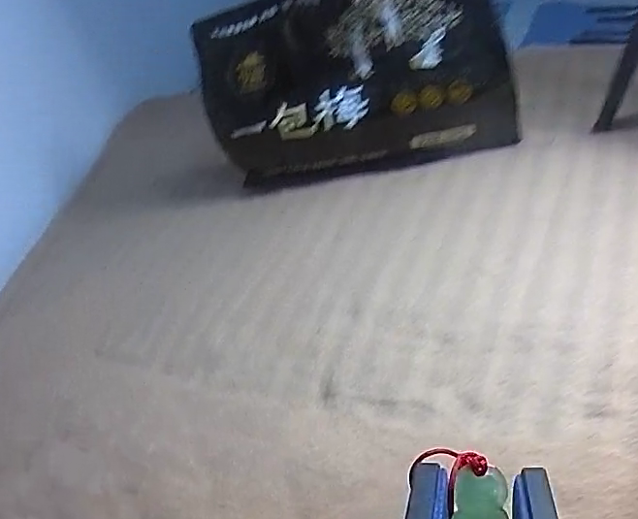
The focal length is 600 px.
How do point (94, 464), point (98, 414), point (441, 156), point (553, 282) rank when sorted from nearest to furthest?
point (553, 282) < point (94, 464) < point (98, 414) < point (441, 156)

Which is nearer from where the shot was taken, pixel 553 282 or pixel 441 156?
pixel 553 282

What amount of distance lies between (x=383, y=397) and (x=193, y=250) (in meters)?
0.239

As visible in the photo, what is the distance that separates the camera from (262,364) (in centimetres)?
36.8

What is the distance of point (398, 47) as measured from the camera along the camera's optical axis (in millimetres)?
416

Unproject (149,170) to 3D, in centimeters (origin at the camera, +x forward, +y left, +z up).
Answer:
(63.5, 18.9, 9.9)

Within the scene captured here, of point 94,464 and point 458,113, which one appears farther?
point 458,113

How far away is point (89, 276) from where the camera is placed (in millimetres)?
536

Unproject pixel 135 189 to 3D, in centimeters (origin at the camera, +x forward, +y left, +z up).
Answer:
(62.0, 20.0, 7.6)

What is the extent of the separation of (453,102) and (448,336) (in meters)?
0.182

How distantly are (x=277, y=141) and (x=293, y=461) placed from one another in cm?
26.1

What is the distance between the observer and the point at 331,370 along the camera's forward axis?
342 millimetres

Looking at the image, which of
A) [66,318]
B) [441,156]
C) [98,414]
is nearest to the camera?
[98,414]

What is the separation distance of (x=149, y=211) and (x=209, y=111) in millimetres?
139

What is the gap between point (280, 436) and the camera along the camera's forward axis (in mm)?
324

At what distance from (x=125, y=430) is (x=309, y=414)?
0.141 metres

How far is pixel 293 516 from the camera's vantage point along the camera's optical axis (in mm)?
284

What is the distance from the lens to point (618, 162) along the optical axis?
378 millimetres

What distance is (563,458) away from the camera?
0.246 m

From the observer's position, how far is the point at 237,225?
1.610 ft

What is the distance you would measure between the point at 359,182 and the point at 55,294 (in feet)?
1.021

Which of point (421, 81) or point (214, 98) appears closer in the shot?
point (421, 81)

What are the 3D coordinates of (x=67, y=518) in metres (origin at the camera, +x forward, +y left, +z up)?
(0.347, 0.177, -0.161)
